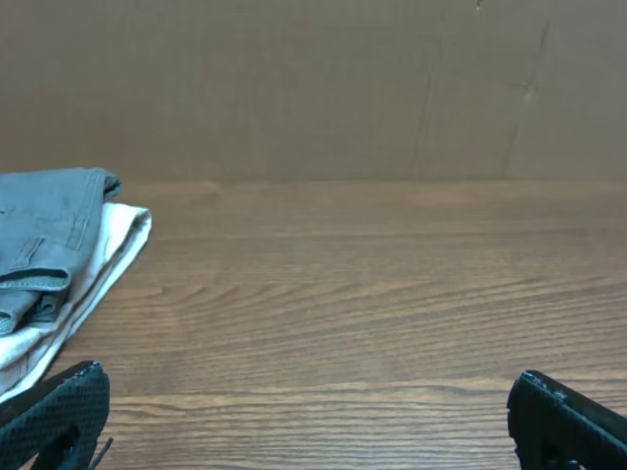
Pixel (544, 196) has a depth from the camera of 0.594 m.
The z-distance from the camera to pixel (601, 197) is 0.595 m.
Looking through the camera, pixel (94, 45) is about 0.492 m away.
